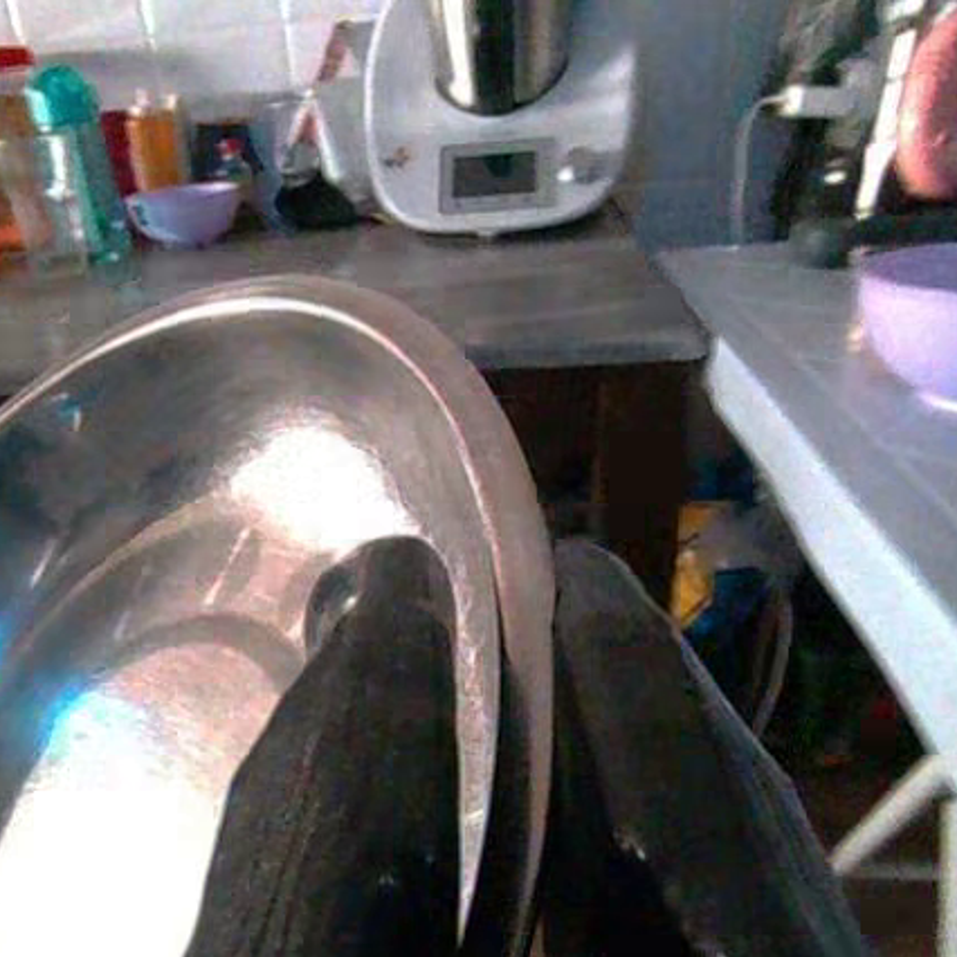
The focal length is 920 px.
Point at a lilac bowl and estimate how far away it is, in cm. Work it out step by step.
Position in the image: (192, 214)
Edges: (131, 214), (234, 214)
Apparent span = 234 - 131 = 103 px
Real span ≈ 12.0 cm
Depth = focal length · real span / apparent span = 920 · 12.0 / 103 = 107.2 cm
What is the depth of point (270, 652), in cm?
15.3
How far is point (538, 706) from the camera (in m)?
0.077
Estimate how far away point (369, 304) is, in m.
0.128
